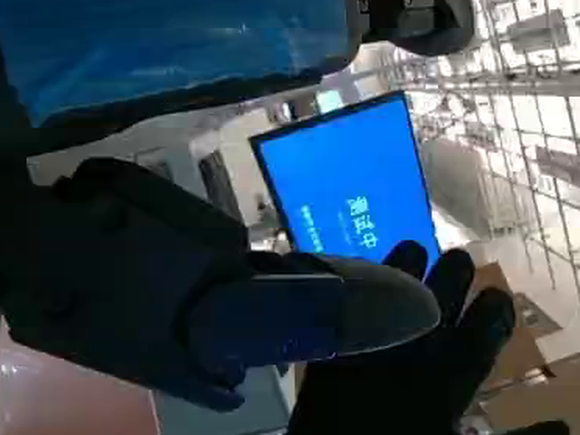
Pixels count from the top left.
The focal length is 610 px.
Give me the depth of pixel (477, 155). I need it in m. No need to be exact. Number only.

5.7

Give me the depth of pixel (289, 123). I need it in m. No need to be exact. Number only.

1.3

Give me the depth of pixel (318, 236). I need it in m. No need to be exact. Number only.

1.4

